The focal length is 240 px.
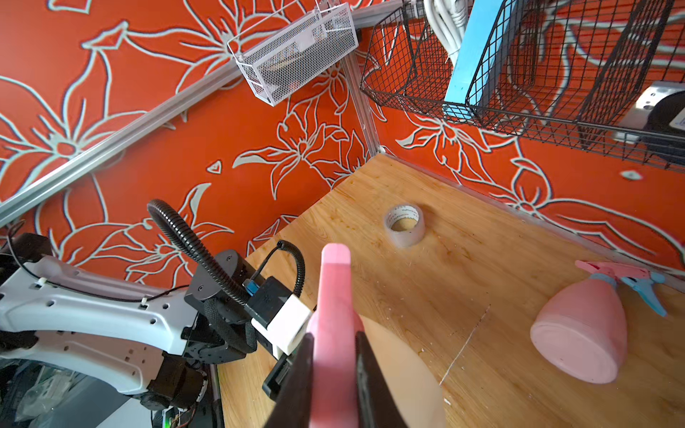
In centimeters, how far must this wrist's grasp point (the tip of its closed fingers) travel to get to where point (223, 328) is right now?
23.4

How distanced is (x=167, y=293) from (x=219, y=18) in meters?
0.551

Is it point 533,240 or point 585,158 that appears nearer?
point 585,158

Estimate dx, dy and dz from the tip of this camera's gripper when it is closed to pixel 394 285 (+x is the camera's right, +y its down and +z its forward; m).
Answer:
(0.127, 0.104, 0.421)

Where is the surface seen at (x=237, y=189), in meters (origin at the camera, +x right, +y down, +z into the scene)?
(-0.295, -0.055, 0.724)

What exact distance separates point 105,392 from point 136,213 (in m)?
0.444

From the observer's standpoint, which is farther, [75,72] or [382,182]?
[382,182]

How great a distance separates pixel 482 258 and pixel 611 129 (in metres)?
0.331

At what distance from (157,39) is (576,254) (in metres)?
0.907

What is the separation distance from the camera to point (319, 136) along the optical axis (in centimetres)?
78.7

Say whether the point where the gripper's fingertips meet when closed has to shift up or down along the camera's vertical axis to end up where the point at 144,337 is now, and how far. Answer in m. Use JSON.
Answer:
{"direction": "down", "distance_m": 0.114}

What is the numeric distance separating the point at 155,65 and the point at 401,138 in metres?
0.651

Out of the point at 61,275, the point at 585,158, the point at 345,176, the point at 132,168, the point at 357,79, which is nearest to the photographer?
the point at 61,275

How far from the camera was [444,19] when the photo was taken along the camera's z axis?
1.056ft

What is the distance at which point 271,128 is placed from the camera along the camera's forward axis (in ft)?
2.296

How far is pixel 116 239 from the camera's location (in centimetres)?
62.0

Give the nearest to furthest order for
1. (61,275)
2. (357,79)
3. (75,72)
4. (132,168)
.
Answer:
(61,275), (75,72), (132,168), (357,79)

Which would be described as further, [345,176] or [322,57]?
[345,176]

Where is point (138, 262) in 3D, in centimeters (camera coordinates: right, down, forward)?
(-54.9, 14.1, 66.9)

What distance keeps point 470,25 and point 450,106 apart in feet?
0.304

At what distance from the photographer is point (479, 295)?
442 mm

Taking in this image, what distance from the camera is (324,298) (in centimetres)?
8.7

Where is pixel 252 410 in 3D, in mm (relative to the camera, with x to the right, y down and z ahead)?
(-159, 362, 460)

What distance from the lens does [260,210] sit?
790 millimetres

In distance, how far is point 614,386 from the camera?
312mm

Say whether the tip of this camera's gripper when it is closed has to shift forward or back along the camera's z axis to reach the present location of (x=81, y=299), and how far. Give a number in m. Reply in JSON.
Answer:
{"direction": "forward", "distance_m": 0.202}

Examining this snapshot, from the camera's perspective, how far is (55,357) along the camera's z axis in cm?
33.1
